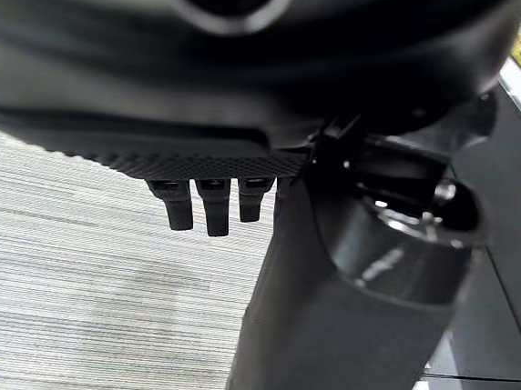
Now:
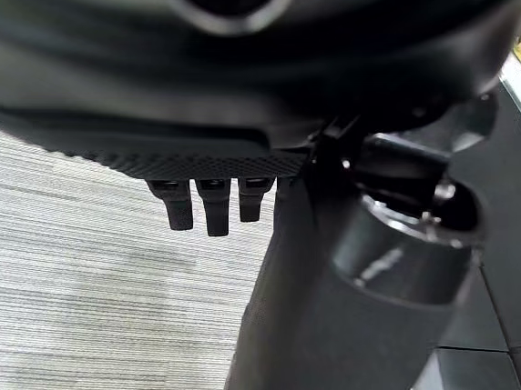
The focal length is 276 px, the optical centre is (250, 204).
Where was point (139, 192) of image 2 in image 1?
[154, 216]
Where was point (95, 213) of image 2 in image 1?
[112, 238]
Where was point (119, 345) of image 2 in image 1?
[134, 373]
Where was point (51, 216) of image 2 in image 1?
[71, 243]
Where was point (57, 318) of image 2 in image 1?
[74, 345]
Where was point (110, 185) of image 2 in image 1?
[128, 211]
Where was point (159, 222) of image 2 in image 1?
[174, 246]
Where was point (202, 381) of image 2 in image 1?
out of view
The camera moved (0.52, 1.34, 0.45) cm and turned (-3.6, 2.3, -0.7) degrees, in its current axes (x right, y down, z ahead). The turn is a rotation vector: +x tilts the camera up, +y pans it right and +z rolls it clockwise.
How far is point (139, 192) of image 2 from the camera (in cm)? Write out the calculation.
Same point in image 1: (154, 216)
Lens distortion: small
Without the rotation = (154, 216) rotated by (3.6, -2.3, 0.7) degrees = (141, 197)
Shift in y = 197 - 192 = 5 px, too small to triangulate
Depth by eye ~ 59.5 cm
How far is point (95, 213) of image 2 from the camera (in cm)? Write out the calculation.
Same point in image 1: (112, 238)
Lens distortion: small
Without the rotation = (112, 238) rotated by (3.6, -2.3, 0.7) degrees = (98, 219)
Shift in y = 219 - 213 = 6 px, too small to triangulate
Depth by eye ~ 55.2 cm
